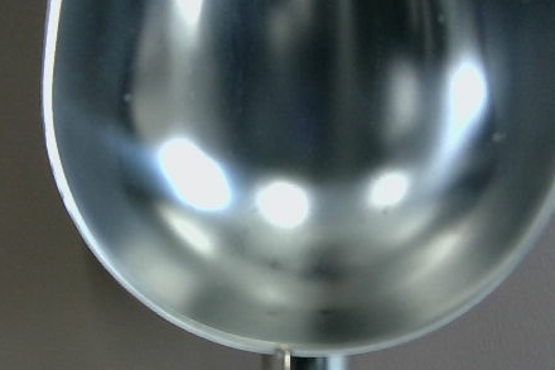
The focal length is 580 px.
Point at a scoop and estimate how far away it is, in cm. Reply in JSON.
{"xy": [313, 120], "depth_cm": 11.7}
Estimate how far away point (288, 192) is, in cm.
11.5
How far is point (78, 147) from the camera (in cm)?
10.9
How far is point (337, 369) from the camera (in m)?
0.10
